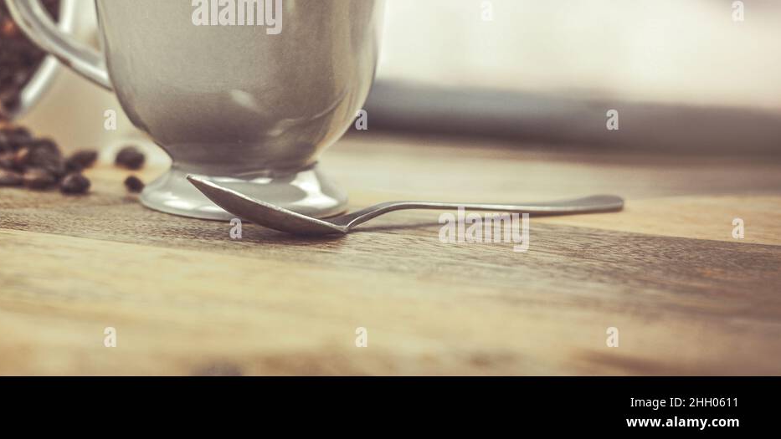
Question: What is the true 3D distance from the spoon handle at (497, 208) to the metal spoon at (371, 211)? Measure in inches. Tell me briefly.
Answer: distance from the spoon handle at (497, 208) to the metal spoon at (371, 211) is roughly 1.4 in

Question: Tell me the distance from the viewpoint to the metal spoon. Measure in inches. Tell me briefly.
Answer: From the lens, the metal spoon is about 19.8 in away.

